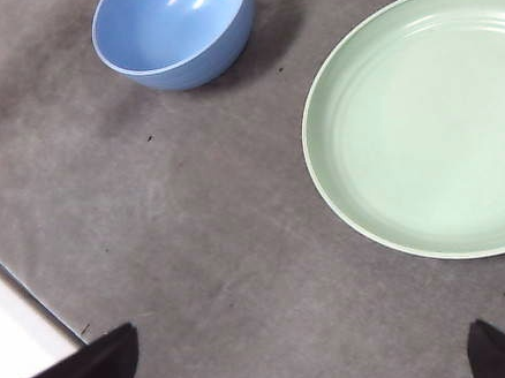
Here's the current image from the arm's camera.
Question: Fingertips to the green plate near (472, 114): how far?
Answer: roughly 26.5 cm

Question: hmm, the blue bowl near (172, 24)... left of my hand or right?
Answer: left

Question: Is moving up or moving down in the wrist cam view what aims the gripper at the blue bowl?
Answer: up

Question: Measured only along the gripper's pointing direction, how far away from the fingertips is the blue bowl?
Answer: roughly 38.7 cm

